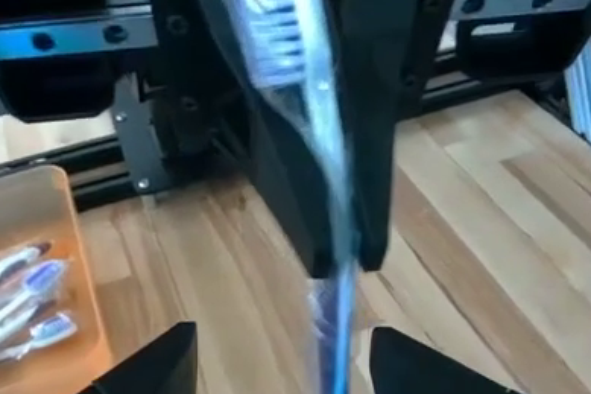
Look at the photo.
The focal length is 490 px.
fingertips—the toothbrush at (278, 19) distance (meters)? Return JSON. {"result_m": 0.070}
